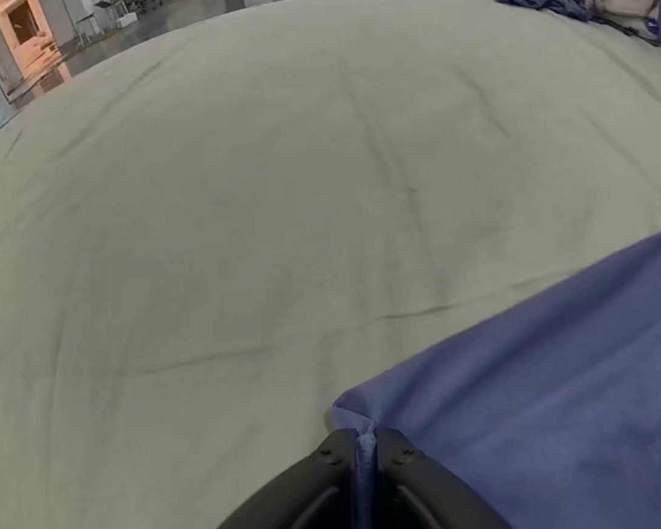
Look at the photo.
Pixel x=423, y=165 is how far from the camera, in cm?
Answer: 20.2 cm.
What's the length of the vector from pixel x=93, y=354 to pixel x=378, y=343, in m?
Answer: 0.148 m.
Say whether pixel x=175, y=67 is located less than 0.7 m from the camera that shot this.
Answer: Yes.
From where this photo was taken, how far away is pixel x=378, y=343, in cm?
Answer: 13.8 cm.
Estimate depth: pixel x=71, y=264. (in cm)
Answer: 19.8 cm.
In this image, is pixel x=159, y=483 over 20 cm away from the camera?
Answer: No.
